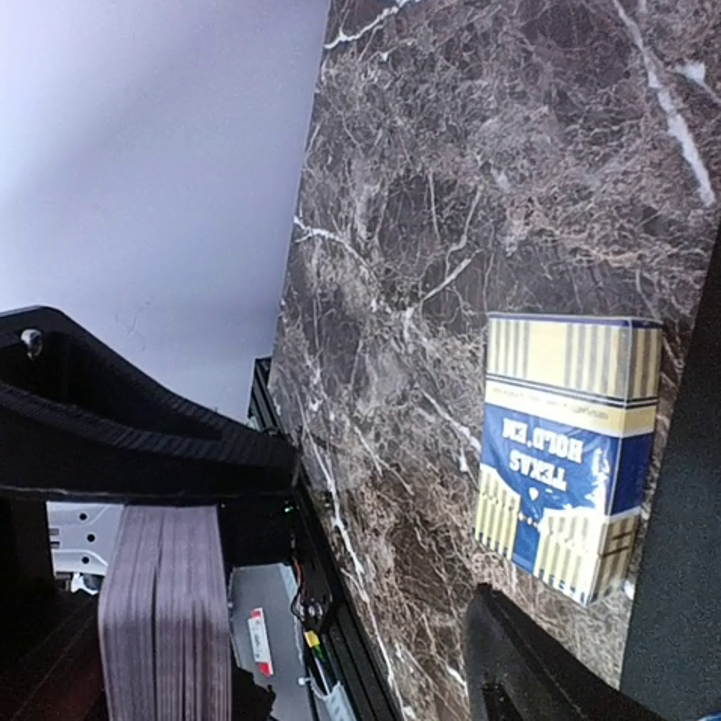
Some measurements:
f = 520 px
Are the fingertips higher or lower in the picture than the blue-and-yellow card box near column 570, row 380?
lower

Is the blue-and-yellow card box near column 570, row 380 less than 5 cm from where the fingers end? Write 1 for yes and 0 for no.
0

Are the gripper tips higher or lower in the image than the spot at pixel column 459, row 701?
higher

